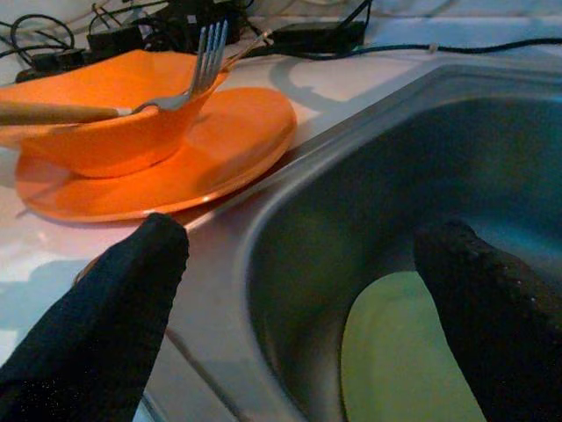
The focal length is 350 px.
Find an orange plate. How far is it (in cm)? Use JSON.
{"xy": [242, 131], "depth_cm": 30.8}
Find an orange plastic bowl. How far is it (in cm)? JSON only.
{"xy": [124, 145], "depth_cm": 23.1}
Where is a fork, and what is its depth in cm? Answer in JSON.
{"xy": [207, 40], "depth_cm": 18.4}
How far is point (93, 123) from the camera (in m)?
0.202
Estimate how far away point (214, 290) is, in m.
0.178
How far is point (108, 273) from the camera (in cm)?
7.0
